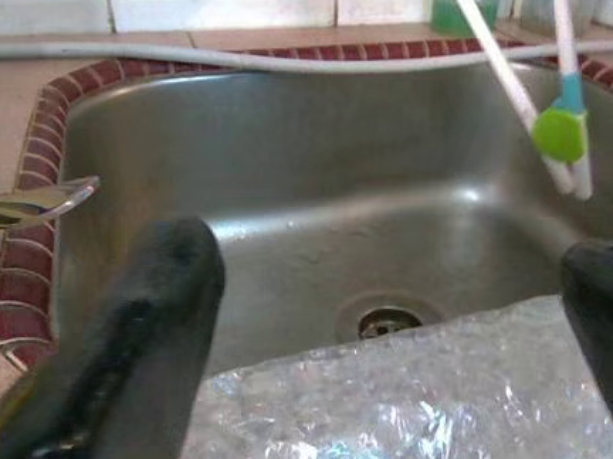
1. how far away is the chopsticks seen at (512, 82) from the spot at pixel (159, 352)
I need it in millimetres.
269 mm
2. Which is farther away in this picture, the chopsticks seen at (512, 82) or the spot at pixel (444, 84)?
The spot at pixel (444, 84)
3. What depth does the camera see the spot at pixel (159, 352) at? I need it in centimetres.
7.3 cm
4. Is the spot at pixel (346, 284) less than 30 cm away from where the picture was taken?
Nope
